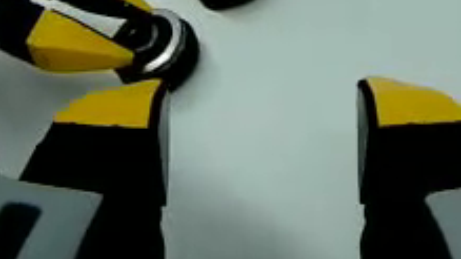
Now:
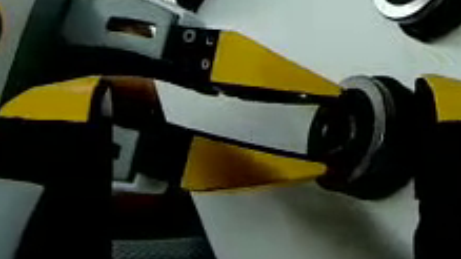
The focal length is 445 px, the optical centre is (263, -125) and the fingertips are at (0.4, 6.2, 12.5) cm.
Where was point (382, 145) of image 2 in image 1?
[171, 58]
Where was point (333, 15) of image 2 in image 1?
out of view
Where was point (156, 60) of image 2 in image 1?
out of view
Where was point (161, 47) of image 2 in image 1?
out of view
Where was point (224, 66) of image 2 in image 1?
out of view
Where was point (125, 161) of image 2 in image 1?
out of view
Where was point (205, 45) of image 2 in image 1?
out of view
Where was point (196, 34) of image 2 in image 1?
out of view
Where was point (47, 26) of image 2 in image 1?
out of view
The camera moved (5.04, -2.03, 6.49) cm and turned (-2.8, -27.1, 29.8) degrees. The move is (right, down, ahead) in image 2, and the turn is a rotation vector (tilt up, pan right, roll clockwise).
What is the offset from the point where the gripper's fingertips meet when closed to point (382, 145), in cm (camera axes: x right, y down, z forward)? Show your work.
In image 1: (171, 58)
Lens distortion: too large to triangulate
Estimated depth ≈ 10.9 cm
Right of the camera ≈ 3.5 cm
Down from the camera ≈ 7.8 cm
From the fingertips = (right, down, depth) - fingertips = (3.5, 7.8, 10.9) - (0.4, 6.2, 12.5) = (3.1, 1.6, -1.6) cm
Between the fingers? maybe
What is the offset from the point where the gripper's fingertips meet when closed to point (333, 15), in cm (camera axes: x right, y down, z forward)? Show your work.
In image 1: out of view, so can't triangulate
Estimated depth ≈ 20.6 cm
Right of the camera ≈ 3.4 cm
Down from the camera ≈ 6.8 cm
From the fingertips = (right, down, depth) - fingertips = (3.4, 6.8, 20.6) - (0.4, 6.2, 12.5) = (3.0, 0.6, 8.1) cm
Between the fingers? no
